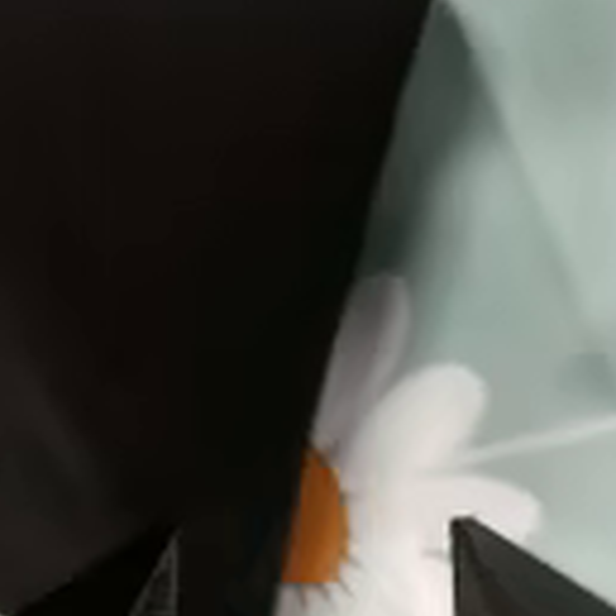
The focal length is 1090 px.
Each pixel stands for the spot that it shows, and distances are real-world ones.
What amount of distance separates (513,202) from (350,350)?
45 mm

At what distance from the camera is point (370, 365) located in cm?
19.5

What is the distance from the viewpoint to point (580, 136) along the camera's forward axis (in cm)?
15.8

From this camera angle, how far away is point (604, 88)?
0.154 m

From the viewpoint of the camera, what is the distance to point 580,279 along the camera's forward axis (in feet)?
0.539

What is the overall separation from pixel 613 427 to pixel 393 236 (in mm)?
47

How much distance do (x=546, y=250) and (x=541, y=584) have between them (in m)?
0.050

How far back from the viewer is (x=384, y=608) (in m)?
0.213

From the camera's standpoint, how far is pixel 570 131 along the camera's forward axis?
15.9 cm

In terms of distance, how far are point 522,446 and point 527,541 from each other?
0.058 feet

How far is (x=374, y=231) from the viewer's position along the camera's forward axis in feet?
0.609

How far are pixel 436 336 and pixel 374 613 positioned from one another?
64 mm

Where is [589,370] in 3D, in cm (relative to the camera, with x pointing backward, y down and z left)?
(-16.7, 0.9, -4.3)

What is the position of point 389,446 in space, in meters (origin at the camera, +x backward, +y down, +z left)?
(-0.200, 0.025, -0.015)

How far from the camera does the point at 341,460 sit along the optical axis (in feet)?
0.682

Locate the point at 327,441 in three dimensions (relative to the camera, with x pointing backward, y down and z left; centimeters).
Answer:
(-20.9, 2.6, -0.4)

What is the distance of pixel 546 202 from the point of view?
0.540 feet

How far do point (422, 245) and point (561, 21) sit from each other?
42mm
